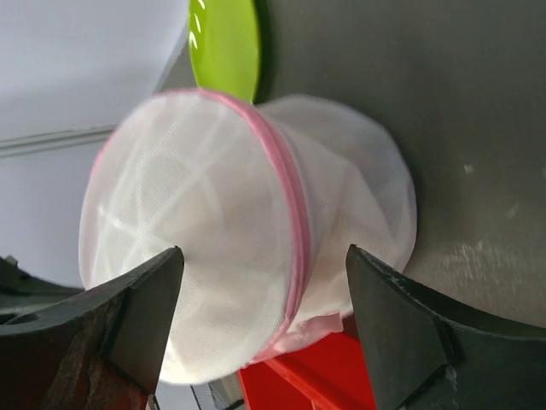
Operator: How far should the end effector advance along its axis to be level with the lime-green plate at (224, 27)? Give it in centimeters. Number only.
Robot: 26.0
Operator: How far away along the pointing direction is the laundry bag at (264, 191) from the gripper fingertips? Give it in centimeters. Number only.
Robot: 1.7
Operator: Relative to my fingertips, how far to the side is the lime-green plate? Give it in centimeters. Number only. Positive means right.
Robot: -4.2
